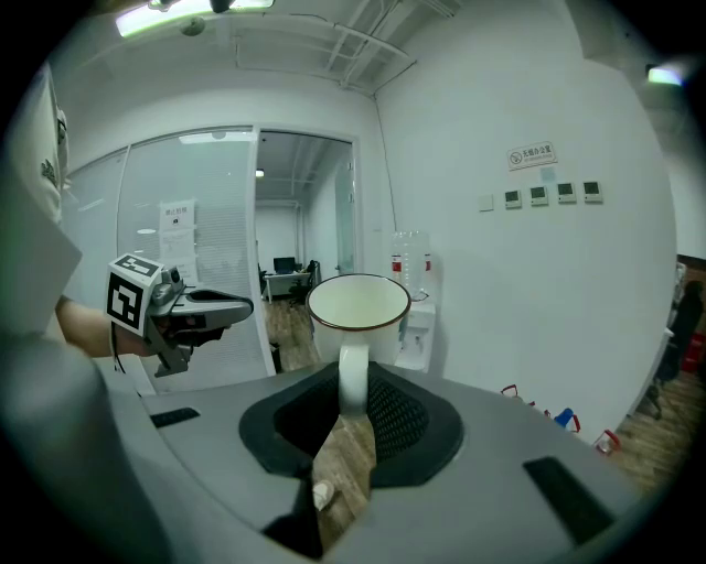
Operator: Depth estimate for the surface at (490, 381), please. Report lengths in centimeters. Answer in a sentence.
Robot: In camera coordinates, the surface at (490, 381) has a depth of 75.5 centimeters.
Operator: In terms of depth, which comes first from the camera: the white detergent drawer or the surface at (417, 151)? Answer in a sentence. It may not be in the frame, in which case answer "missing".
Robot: missing
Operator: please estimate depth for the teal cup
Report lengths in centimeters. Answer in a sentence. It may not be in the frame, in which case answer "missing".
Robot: missing
